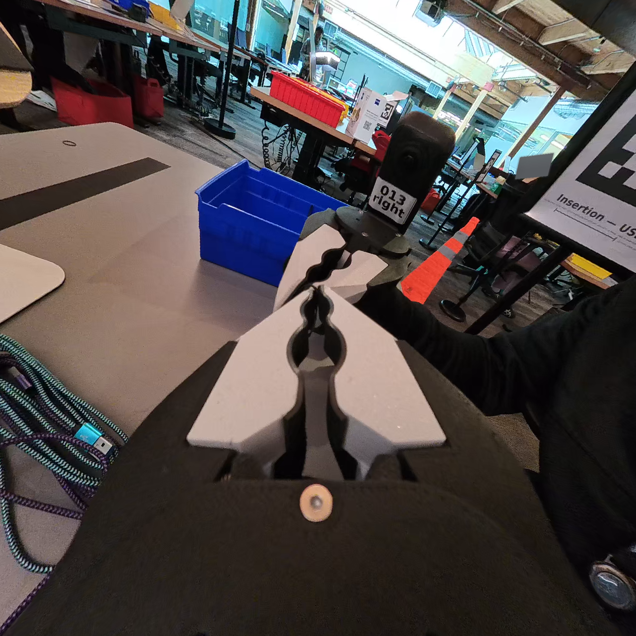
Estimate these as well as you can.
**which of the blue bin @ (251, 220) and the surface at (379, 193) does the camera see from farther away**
The blue bin @ (251, 220)

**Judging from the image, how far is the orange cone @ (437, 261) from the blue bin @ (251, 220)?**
168.1 centimetres

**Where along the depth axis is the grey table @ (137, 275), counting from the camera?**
33.9 centimetres

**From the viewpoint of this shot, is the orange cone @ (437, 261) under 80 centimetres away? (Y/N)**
N

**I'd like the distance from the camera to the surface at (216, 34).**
437.5 centimetres

